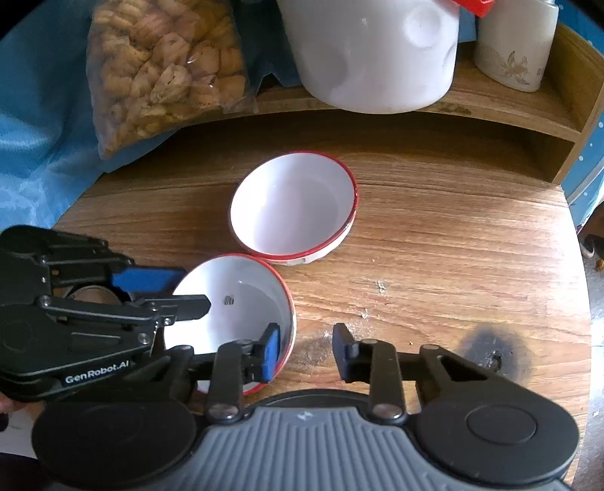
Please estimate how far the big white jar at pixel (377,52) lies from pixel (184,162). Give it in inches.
10 in

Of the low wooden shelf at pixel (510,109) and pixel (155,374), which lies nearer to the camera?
pixel (155,374)

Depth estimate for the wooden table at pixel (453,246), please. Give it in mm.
181 mm

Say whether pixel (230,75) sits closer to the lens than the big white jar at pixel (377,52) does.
no

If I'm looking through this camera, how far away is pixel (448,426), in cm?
5 cm

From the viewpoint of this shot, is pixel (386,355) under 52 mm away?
no

